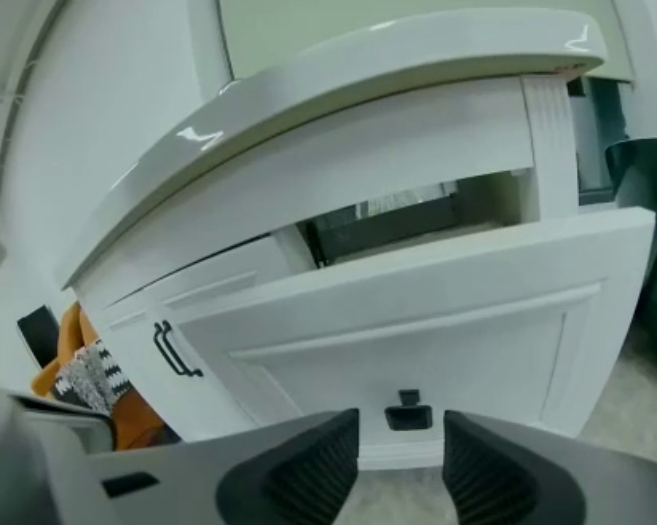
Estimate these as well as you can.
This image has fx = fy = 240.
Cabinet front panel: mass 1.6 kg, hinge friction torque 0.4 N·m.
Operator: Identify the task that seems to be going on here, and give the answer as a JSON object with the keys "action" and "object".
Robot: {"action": "opening or closing", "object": "white cabinet's hinged front panel"}
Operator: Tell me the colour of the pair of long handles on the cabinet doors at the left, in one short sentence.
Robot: The long handles are black.
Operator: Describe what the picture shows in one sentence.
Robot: A gripper with two dark ribbed fingers is in front of a white cabinet with a curved, glossy top and a partly open front panel.
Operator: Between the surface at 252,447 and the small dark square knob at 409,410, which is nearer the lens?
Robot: The surface at 252,447.
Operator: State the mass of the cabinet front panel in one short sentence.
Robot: The cabinet front panel has a mass of 1.6 kg.
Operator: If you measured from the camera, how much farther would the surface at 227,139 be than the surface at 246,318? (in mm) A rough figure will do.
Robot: 87 mm.
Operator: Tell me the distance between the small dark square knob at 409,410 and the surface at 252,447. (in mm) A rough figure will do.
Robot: 108 mm.
